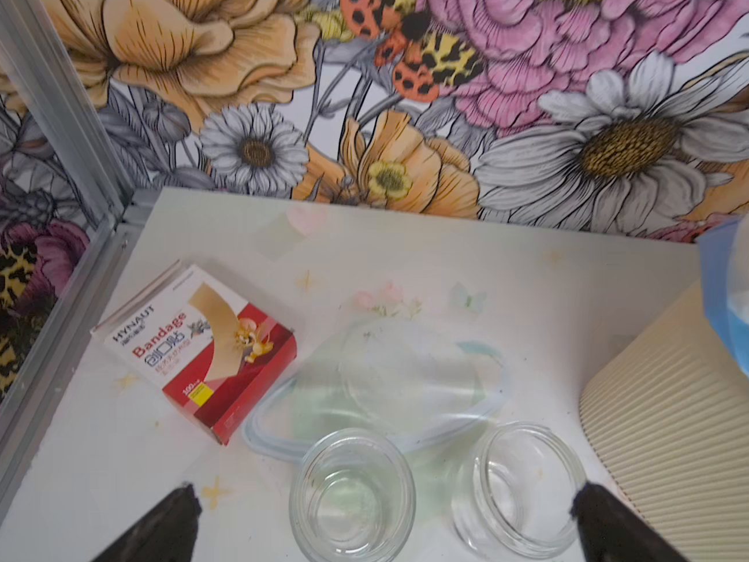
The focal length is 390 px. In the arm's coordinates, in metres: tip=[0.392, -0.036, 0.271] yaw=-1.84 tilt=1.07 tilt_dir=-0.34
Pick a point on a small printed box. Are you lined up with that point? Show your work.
Small printed box: at (209, 349)
Where the gripper would land if it went straight down: (351, 554)
Gap right in the picture ≈ -0.136 m
Gap up in the picture ≈ 0.144 m
Picture right, in the arm's axes = (cos(yaw), sin(yaw)) = (cos(-1.84), sin(-1.84)) = (-0.266, -0.964)
Picture up, in the arm's axes = (-sin(yaw), cos(yaw)) = (0.964, -0.266)
Move = gap right × picture right + gap up × picture up = -0.136 × (-0.266, -0.964) + 0.144 × (0.964, -0.266) = (0.175, 0.093) m
Goal = tip + move = (0.392, -0.036) + (0.175, 0.093) = (0.567, 0.057) m
Length of the move = √(0.175² + 0.093²) = 0.198 m
Lined up (within 0.02 m)? 0.198 ≥ 0.02, so no
